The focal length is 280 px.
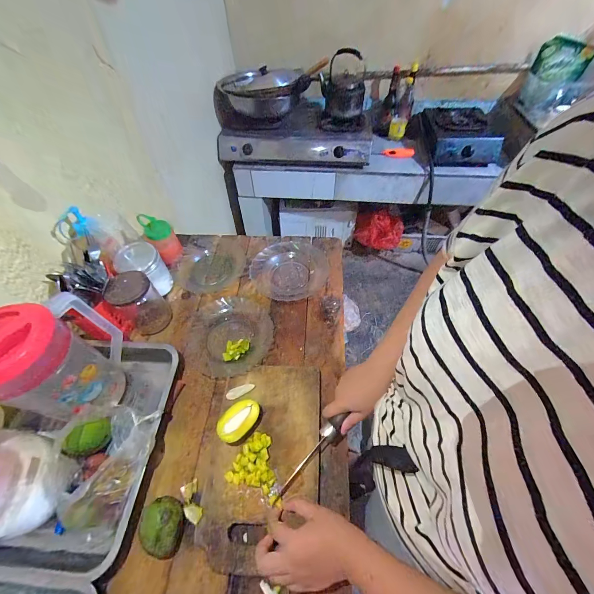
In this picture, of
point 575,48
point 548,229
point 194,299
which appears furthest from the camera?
point 575,48

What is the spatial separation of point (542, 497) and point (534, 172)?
208mm

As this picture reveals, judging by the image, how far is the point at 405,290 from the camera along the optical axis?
1.604 meters

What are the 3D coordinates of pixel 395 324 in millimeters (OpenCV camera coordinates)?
(156, 43, 447)

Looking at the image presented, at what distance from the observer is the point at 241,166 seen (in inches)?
52.66

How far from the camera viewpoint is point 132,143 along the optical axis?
40.74 inches

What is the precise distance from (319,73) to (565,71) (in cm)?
105.3

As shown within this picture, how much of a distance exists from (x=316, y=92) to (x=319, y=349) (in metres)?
1.298

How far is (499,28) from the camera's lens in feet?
4.043

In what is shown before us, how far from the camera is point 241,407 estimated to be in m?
0.492

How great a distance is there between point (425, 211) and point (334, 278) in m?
1.119

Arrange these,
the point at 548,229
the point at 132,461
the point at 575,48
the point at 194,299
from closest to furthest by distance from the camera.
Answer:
the point at 548,229, the point at 132,461, the point at 194,299, the point at 575,48

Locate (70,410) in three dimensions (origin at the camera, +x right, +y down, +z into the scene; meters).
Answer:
(-0.361, 0.180, 0.453)

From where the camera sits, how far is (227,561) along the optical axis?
0.399 metres

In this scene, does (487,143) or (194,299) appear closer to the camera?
(194,299)

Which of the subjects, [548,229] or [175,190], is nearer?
[548,229]

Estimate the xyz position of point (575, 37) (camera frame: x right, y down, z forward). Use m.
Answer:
(1.159, -1.081, 1.184)

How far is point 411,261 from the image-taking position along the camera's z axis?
1724 mm

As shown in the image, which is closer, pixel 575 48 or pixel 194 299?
pixel 194 299

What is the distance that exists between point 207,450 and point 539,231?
53.6 cm

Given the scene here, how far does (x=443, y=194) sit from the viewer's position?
51.42 inches

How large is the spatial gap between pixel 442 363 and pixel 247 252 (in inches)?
24.98

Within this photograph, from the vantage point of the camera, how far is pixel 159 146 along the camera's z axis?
3.945ft
